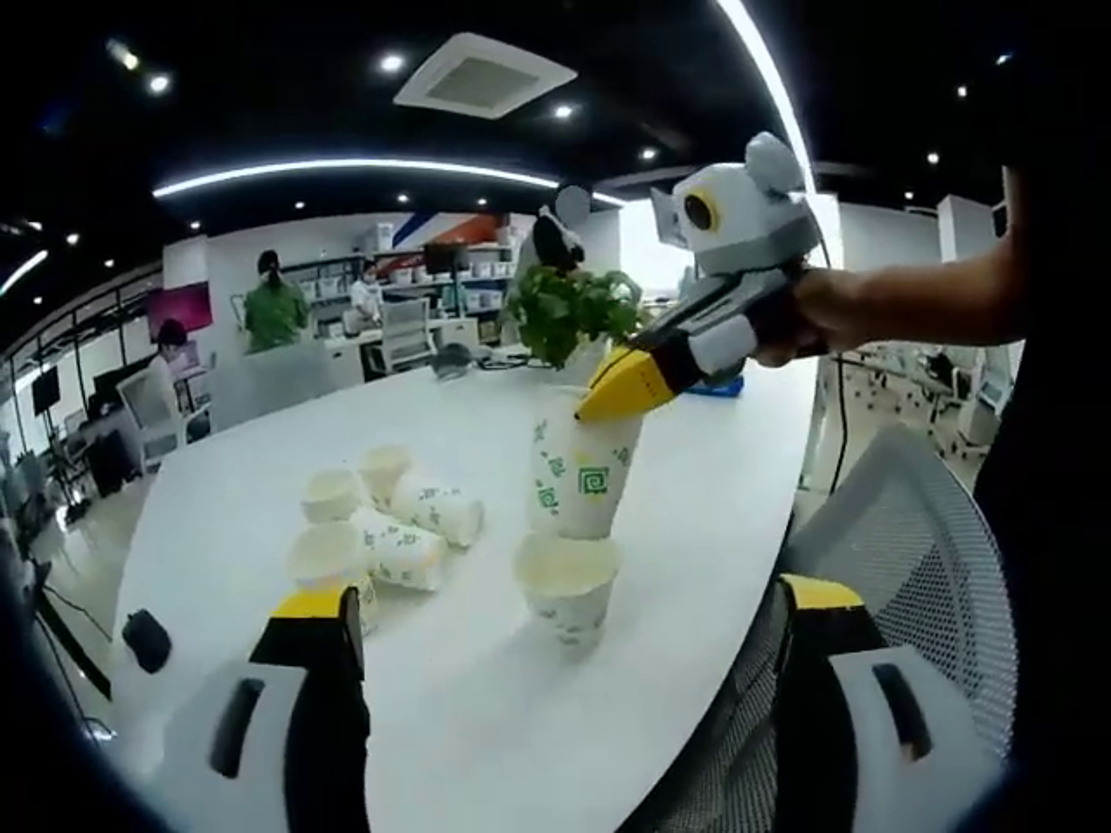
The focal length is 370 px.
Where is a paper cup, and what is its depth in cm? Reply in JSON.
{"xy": [580, 459], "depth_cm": 19.8}
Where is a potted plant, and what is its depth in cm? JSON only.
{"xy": [568, 313], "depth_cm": 81.2}
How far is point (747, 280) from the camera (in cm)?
17.5
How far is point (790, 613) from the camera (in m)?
0.074
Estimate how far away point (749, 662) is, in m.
0.212
